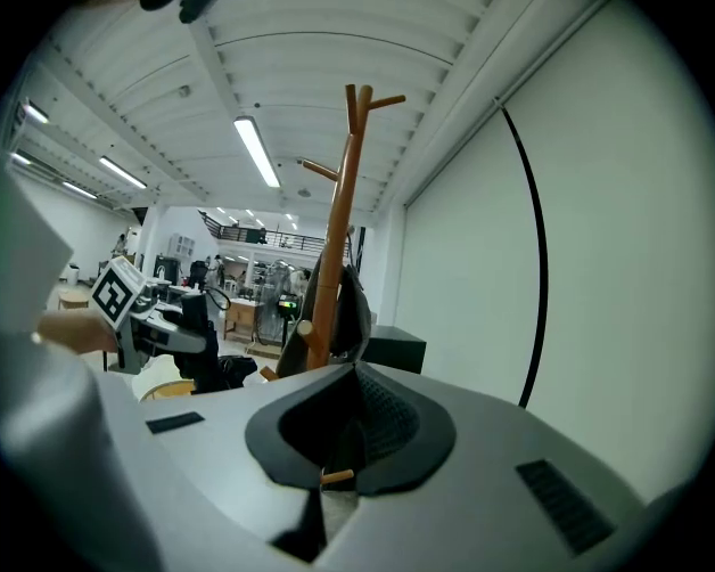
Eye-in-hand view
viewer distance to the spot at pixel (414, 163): 154cm.
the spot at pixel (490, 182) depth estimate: 84cm.
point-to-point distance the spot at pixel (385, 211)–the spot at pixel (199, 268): 515cm.
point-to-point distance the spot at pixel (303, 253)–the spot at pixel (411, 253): 312cm.
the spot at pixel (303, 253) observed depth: 431cm.
